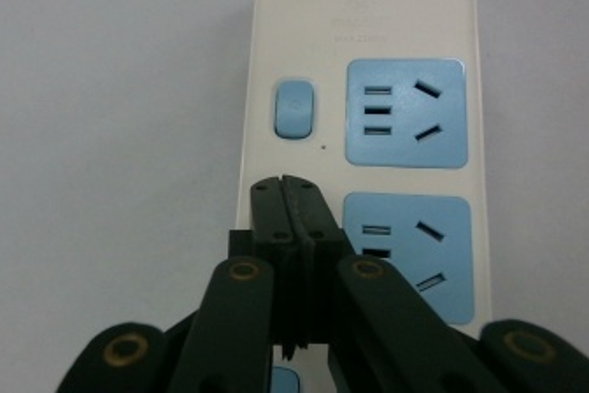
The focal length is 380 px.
The blue socket, compared to the blue switch button, appears on the right side in the image.
In image terms, the vertical direction the blue socket must move to reach the blue switch button is up.
